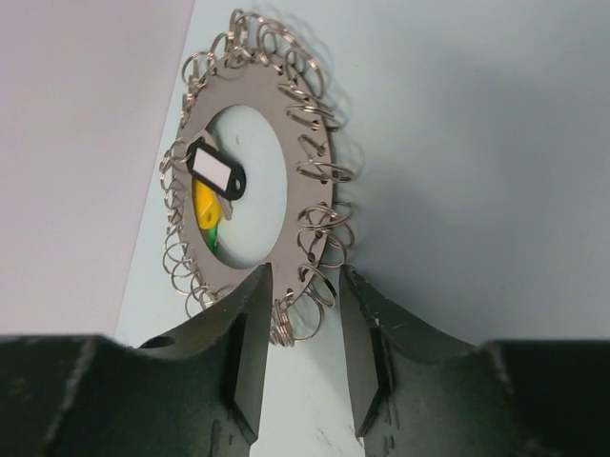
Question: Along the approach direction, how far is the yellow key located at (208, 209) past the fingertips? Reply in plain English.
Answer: Along the gripper's pointing direction, the yellow key located at (208, 209) lies ahead of the fingertips by 79mm.

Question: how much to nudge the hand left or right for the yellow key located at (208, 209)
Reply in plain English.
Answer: The side offset from the fingertips to the yellow key located at (208, 209) works out to 63mm left.

